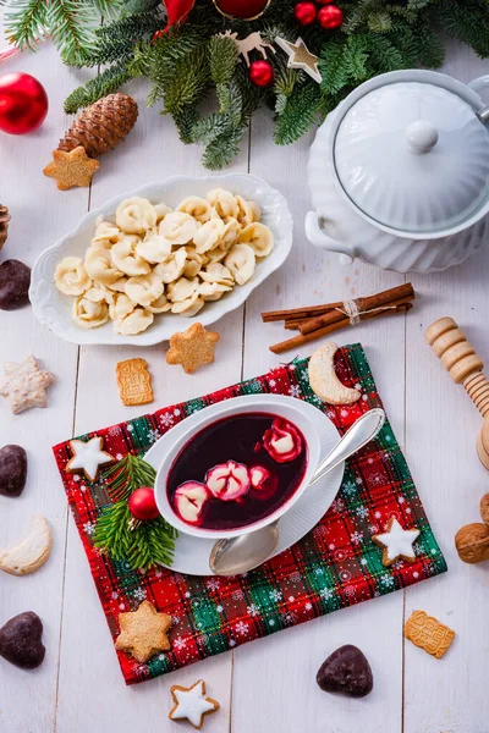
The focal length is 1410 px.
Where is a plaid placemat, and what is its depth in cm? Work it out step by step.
Position in the image: (284, 576)
Edge pixels: (100, 594), (412, 484)
Span in the image = √((412 - 100)² + (594 - 484)²) = 331 px
True span ≈ 28.5 cm
Distance from the camera = focal length × true span / span in the image = 1410 × 28.5 / 331 = 121.4 cm
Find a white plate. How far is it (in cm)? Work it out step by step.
Position in the image: (164, 323)
Edge pixels: (34, 310), (286, 208)
Span in the image = √((286 - 34)² + (310 - 208)²) = 272 px
True span ≈ 24.1 cm
Distance from the camera = focal length × true span / span in the image = 1410 × 24.1 / 272 = 124.9 cm
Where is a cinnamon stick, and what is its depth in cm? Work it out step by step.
Position in the image: (331, 329)
Edge pixels: (270, 350), (411, 303)
Span in the image = √((411 - 270)² + (350 - 303)²) = 149 px
True span ≈ 13.2 cm
Distance from the camera = focal length × true span / span in the image = 1410 × 13.2 / 149 = 124.9 cm
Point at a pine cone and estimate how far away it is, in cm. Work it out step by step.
Position in the image: (102, 125)
Edge pixels: (65, 152), (135, 102)
Span in the image = √((135 - 65)² + (152 - 102)²) = 86 px
True span ≈ 7.7 cm
Distance from the camera = focal length × true span / span in the image = 1410 × 7.7 / 86 = 126.2 cm
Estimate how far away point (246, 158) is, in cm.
129.5
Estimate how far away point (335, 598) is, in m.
1.21
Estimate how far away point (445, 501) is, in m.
1.24
